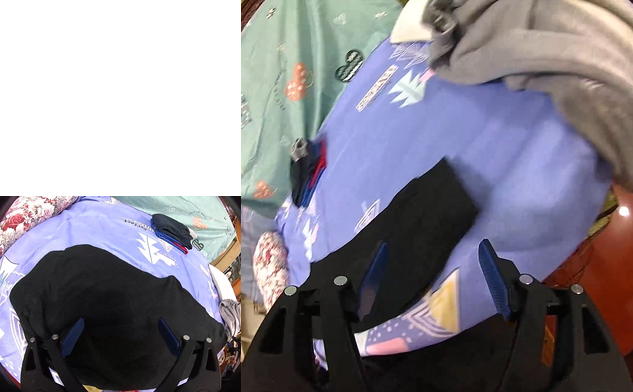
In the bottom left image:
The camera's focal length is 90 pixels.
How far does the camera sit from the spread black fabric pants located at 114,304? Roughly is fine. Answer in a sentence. I'd estimate 13cm.
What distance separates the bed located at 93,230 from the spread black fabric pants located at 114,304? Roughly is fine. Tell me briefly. roughly 23cm
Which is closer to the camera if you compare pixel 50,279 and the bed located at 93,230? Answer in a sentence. It's pixel 50,279.
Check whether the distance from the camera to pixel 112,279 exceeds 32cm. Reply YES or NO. NO
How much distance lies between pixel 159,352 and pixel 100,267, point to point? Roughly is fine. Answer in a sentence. The distance is about 17cm.
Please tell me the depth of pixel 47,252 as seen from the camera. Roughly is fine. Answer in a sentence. The depth is 15cm.
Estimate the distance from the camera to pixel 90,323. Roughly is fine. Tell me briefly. 11cm, roughly.
